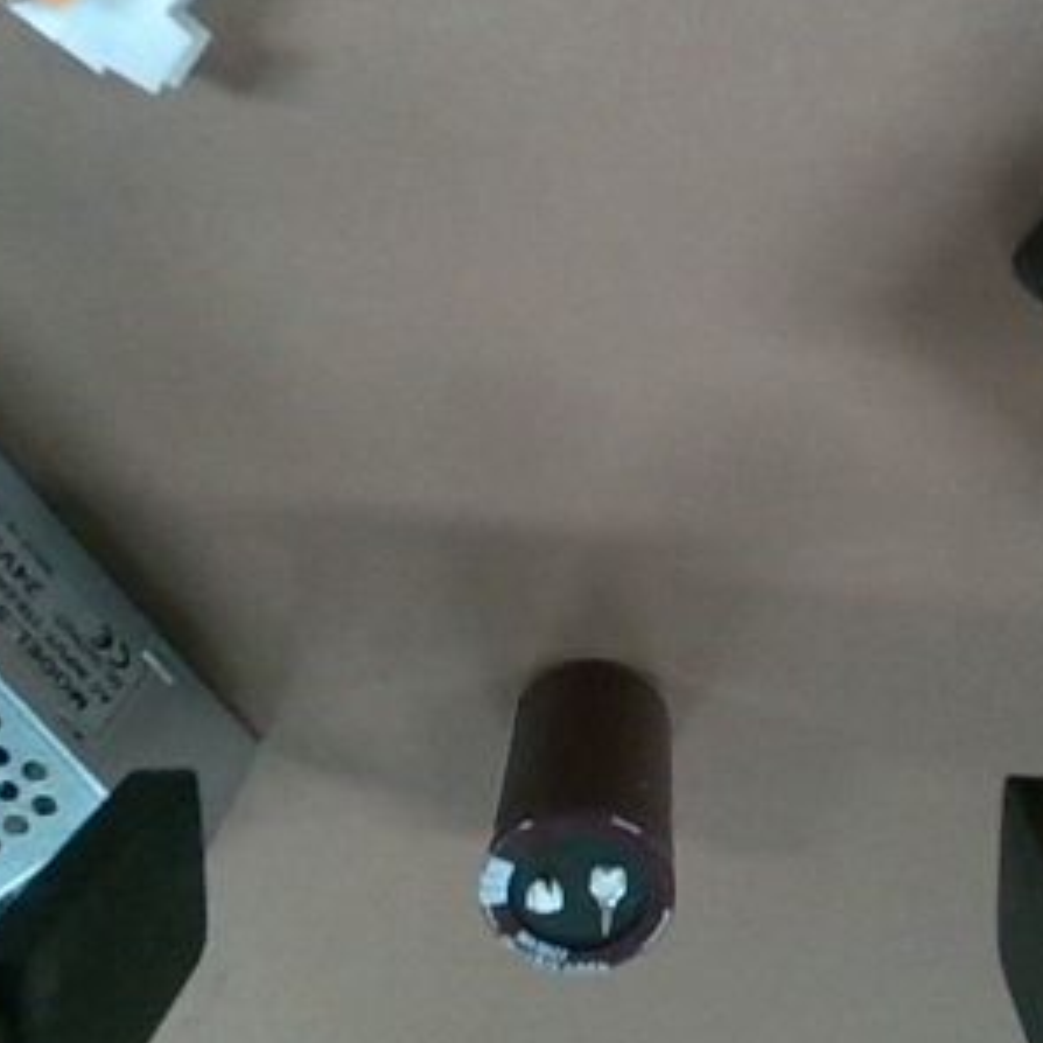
What's the range from the camera to the capacitor near (x=579, y=876) (inches)? -> 8.0
Can the hand, opened 0.6 inches, get around the capacitor near (x=579, y=876)? -> No
Give me the longest visible dimension of the capacitor near (x=579, y=876). In inches, please. -> 2.0
